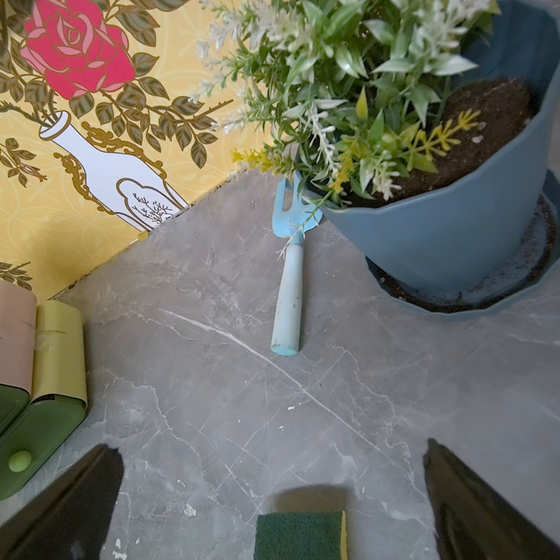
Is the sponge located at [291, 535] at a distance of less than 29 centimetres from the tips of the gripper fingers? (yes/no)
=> Yes
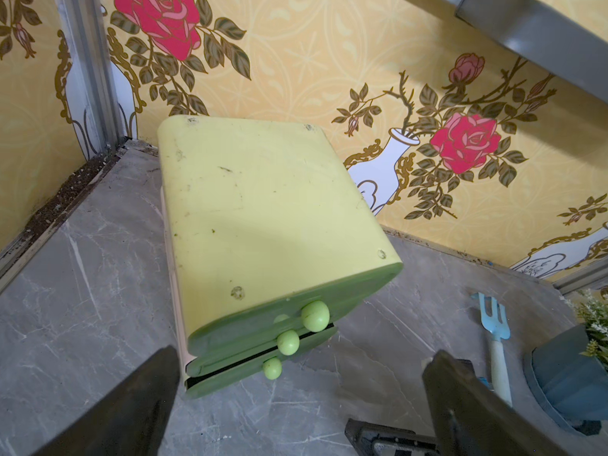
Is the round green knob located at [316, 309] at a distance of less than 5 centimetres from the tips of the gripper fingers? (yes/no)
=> No
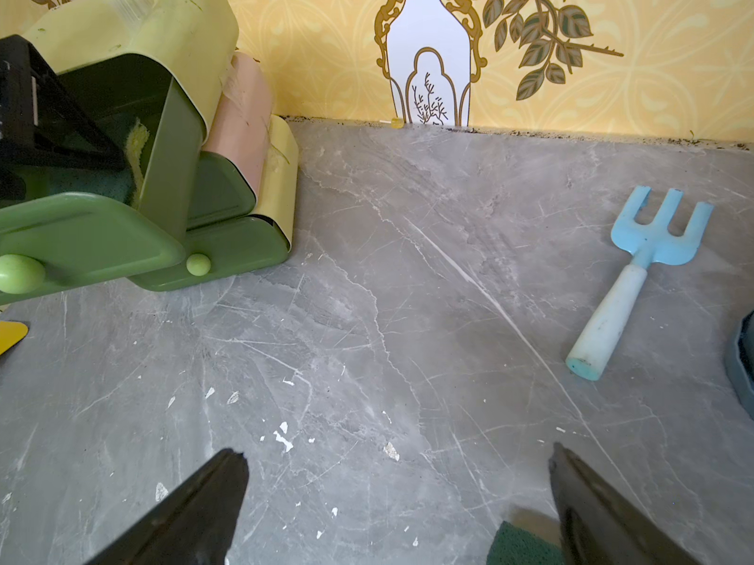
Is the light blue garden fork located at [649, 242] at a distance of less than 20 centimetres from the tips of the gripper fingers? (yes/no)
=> No
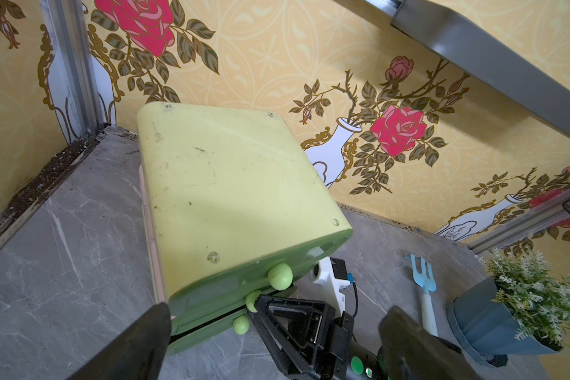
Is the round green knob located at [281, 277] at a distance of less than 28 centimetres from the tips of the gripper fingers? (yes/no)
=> Yes
